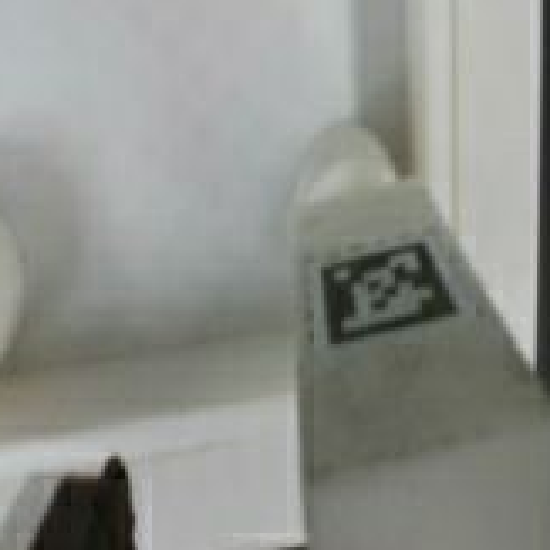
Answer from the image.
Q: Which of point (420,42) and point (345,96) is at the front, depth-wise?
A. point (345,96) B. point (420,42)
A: B
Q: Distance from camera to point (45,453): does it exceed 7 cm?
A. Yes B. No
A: A
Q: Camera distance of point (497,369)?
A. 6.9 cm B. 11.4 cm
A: A
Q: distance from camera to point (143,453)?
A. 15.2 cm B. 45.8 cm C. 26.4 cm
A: A
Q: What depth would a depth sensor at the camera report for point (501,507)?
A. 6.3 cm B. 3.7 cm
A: A
